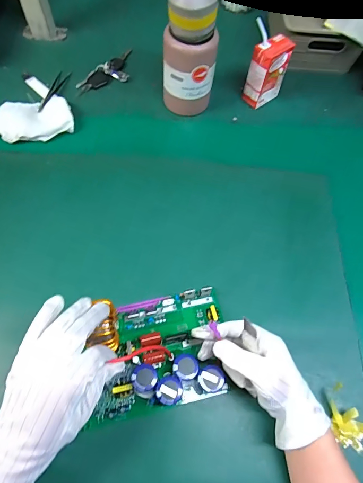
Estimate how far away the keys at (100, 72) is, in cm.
65.0
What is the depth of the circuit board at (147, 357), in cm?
40.1
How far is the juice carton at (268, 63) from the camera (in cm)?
58.9
